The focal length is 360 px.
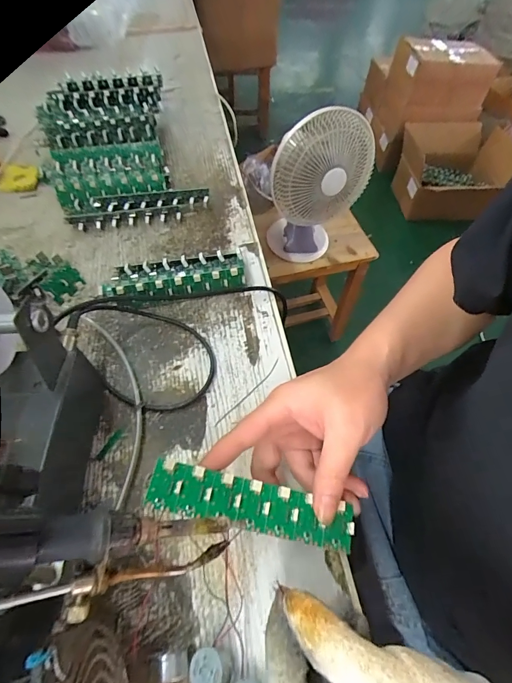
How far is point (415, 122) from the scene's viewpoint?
1.43 meters

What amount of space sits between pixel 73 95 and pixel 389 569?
0.68 meters

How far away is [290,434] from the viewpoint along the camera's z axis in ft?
0.89

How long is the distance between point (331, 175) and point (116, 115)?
0.36m

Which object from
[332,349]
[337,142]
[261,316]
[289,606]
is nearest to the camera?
[289,606]

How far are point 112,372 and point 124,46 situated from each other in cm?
78.2

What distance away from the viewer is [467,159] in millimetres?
1473

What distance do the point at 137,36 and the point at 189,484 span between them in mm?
938

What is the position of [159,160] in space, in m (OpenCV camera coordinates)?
(-0.130, -0.243, 0.489)

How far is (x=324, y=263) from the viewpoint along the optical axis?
0.86 metres

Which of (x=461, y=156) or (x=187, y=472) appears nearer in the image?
(x=187, y=472)

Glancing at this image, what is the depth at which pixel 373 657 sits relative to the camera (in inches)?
6.51

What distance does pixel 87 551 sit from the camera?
0.522 ft

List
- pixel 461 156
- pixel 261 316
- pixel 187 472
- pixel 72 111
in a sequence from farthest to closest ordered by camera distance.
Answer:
pixel 461 156 → pixel 72 111 → pixel 261 316 → pixel 187 472

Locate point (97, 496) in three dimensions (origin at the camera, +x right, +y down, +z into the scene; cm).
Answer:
(-12.6, 12.3, 29.0)

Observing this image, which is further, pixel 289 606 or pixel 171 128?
pixel 171 128

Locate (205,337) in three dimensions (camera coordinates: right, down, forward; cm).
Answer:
(-5.2, -0.4, 37.3)

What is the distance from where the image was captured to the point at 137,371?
35.1cm

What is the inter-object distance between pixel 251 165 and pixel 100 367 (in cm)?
103.9

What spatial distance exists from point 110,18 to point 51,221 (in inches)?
22.00

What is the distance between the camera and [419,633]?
0.33 metres

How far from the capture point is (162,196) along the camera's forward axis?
44.9cm

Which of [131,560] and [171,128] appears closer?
[131,560]
